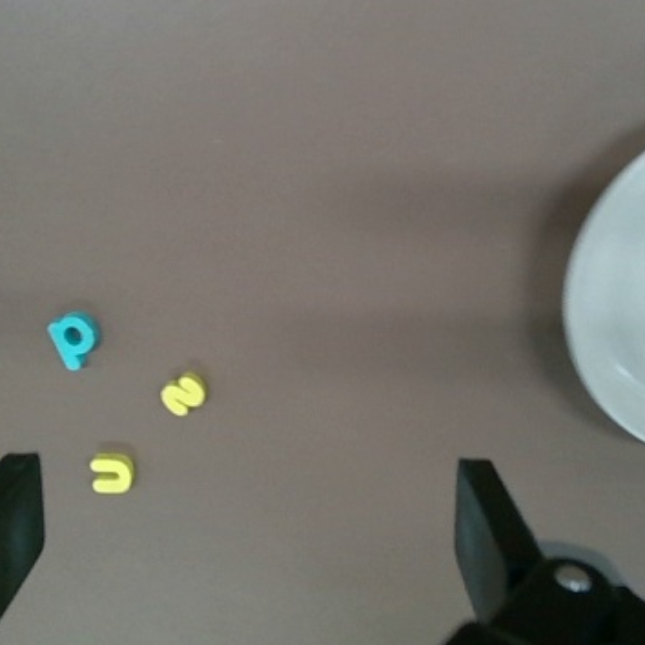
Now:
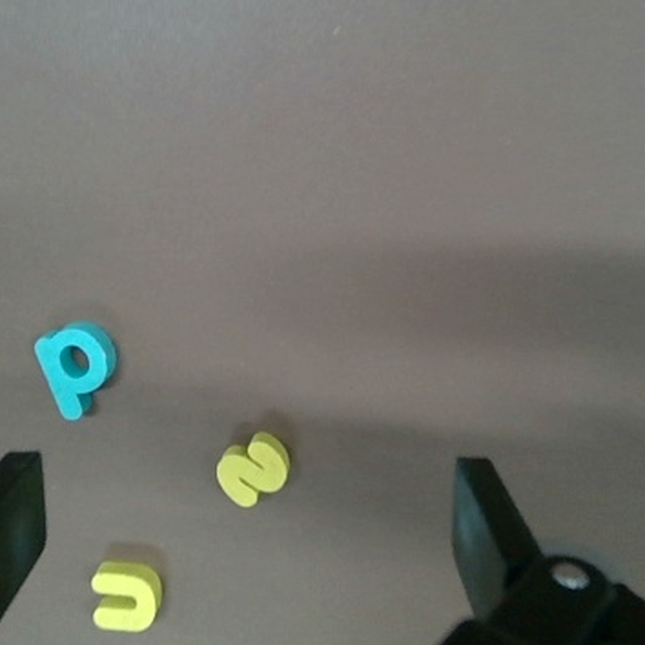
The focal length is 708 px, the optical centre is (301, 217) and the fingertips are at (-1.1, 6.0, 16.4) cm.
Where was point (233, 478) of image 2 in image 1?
[171, 399]
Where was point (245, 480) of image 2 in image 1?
[179, 400]
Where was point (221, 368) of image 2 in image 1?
[161, 336]
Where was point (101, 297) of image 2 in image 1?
[87, 297]
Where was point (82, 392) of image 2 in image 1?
[79, 354]
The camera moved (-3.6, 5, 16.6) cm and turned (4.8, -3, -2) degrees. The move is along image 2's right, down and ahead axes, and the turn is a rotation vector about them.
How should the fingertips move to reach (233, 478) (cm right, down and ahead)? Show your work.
In image 1: (171, 399)
Lens distortion: small, but the point shifts too little to triangulate reliably
Depth: about 24.4 cm
Right of the camera = (x - centre x) * depth / focal length = (233 - 301) * 24.4 / 708 = -2.3 cm
Down from the camera = (y - centre y) * depth / focal length = (478 - 217) * 24.4 / 708 = 9.0 cm
From the fingertips = (right, down, depth) - fingertips = (-2.3, 9.0, 24.4) - (-1.1, 6.0, 16.4) = (-1.2, 3.0, 8.0) cm
Between the fingers? no
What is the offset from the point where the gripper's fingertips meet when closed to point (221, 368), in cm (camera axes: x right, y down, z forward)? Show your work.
In image 1: (161, 336)
Lens distortion: small, but the point shifts too little to triangulate reliably
Depth: about 24.8 cm
Right of the camera = (x - centre x) * depth / focal length = (221 - 301) * 24.8 / 708 = -2.8 cm
Down from the camera = (y - centre y) * depth / focal length = (368 - 217) * 24.8 / 708 = 5.3 cm
From the fingertips = (right, down, depth) - fingertips = (-2.8, 5.3, 24.8) - (-1.1, 6.0, 16.4) = (-1.7, -0.7, 8.4) cm
Between the fingers? no
